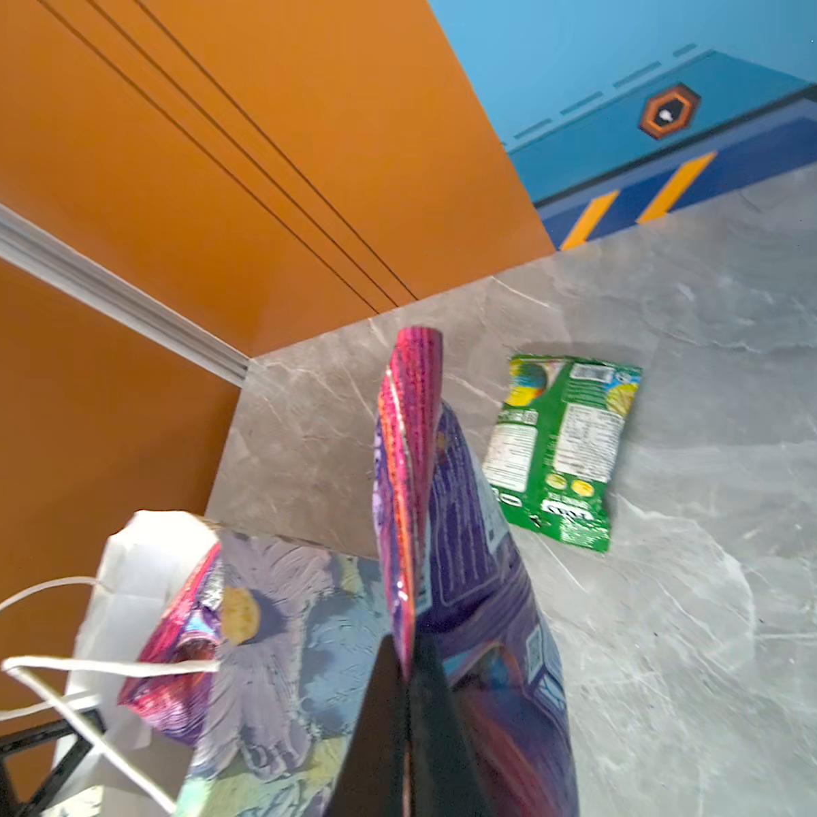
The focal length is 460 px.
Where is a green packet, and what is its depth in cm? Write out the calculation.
Position in the image: (551, 455)
Edges: (541, 532), (574, 357)
Size in the image = √((574 - 541)² + (532 - 357)²) = 178 px
Physical size ≈ 15.7 cm
Depth = focal length · physical size / size in the image = 460 · 15.7 / 178 = 40.6 cm
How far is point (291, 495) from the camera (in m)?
0.658
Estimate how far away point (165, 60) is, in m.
0.417
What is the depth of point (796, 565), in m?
0.311
